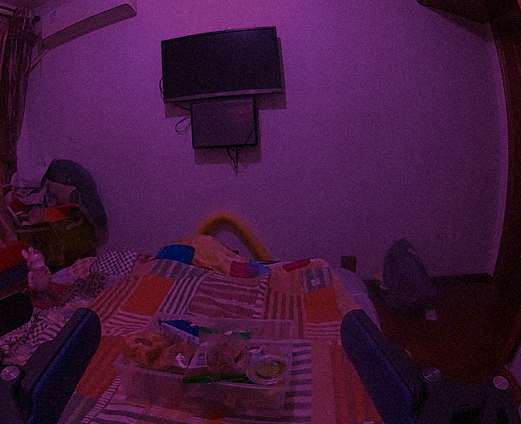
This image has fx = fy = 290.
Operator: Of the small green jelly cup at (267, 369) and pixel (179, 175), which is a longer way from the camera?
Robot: Pixel (179, 175).
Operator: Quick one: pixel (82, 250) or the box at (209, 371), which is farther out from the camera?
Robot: Pixel (82, 250).
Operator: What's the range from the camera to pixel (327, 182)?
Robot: Around 1.73 meters.
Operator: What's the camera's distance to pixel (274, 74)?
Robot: Around 1.55 meters.
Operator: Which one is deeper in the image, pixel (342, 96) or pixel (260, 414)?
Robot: Pixel (342, 96).
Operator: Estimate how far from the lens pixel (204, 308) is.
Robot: Around 0.73 meters.
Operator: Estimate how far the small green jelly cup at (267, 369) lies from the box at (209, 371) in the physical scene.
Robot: Around 0.08 meters.
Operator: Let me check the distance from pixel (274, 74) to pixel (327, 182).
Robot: Around 0.72 meters.
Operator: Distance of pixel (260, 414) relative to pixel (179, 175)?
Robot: Around 1.62 meters.
